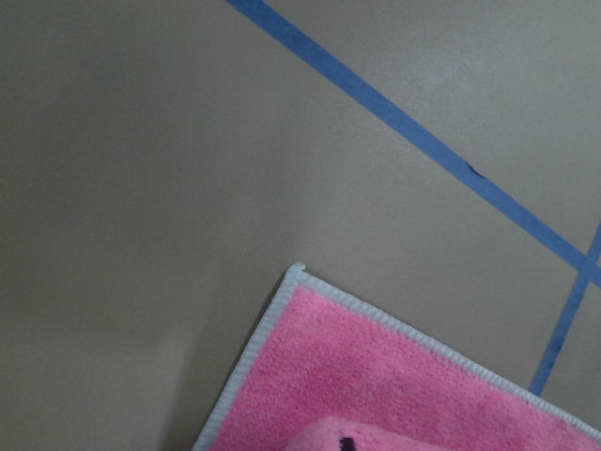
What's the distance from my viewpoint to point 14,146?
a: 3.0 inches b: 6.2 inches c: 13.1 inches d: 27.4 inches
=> b
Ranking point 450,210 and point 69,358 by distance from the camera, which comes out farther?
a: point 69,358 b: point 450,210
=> b
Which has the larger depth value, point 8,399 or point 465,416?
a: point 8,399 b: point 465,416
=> b
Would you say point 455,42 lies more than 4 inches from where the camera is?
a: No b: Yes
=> b
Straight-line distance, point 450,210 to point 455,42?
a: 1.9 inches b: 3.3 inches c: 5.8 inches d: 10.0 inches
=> b
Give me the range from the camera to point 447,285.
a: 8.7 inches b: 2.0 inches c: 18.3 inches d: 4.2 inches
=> a
